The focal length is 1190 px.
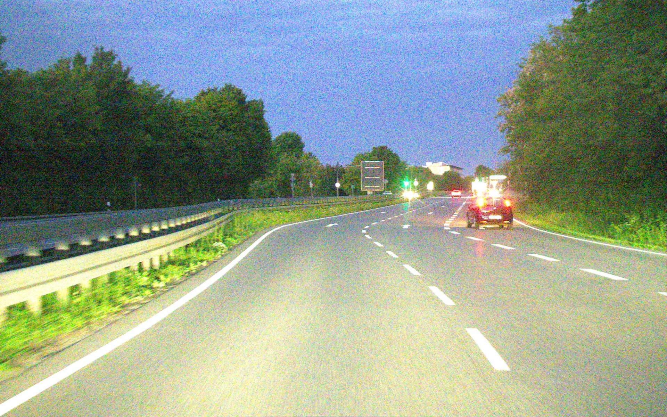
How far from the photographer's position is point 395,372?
33.9ft

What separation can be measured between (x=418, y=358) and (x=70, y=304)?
500 cm

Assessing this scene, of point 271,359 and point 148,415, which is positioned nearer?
point 148,415

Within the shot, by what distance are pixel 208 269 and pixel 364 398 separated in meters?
14.4

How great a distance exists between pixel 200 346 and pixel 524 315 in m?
5.46

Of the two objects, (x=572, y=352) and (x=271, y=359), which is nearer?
(x=271, y=359)

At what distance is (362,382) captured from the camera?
383 inches

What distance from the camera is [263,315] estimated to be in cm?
1485

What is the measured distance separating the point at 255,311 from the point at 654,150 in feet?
114

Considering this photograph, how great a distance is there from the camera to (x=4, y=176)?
61.5 metres

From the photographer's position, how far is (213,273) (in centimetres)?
2206

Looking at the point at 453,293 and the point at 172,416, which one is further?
the point at 453,293

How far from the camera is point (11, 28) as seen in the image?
199ft

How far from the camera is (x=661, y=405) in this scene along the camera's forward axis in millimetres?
9019

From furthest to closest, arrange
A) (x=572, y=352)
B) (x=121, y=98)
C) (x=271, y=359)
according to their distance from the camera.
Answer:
(x=121, y=98) > (x=572, y=352) > (x=271, y=359)

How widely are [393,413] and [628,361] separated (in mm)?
3711

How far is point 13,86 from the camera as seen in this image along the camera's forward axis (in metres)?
59.7

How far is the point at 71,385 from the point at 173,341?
2.83 m

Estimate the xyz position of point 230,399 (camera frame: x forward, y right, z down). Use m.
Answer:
(8.92, -0.76, 1.45)

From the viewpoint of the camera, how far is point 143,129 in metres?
77.8

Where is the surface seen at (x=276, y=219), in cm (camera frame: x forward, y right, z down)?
(5062, -233, 65)

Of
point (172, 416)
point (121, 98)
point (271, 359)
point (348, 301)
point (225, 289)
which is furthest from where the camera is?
point (121, 98)

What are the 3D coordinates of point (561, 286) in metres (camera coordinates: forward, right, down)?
(20.85, 4.04, 1.43)
